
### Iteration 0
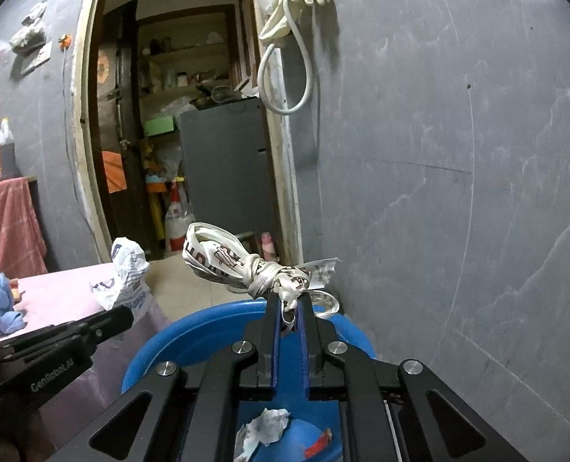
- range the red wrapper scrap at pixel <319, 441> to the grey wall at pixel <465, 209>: 45.8cm
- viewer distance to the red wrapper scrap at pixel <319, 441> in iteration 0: 29.1cm

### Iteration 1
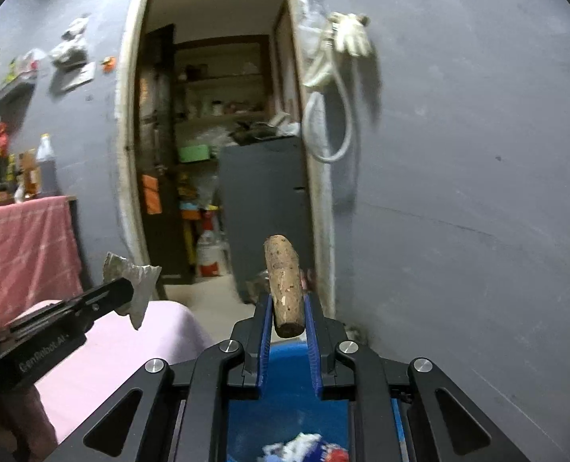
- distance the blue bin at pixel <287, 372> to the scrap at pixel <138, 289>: 31.2cm
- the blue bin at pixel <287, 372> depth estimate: 36.7cm
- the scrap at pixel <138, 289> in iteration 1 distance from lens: 15.4cm
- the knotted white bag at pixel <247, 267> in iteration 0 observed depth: 13.6cm
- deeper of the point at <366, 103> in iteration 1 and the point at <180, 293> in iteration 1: The point at <180, 293> in iteration 1
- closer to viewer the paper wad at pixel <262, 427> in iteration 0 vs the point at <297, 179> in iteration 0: The paper wad at pixel <262, 427> in iteration 0
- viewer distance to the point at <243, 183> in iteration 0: 117.2cm
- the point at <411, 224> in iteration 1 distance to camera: 57.7cm
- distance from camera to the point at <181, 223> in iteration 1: 155.5cm
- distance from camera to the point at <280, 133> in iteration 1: 141.1cm
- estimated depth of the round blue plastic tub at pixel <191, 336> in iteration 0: 29.8cm
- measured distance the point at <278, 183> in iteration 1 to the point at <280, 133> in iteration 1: 40.3cm
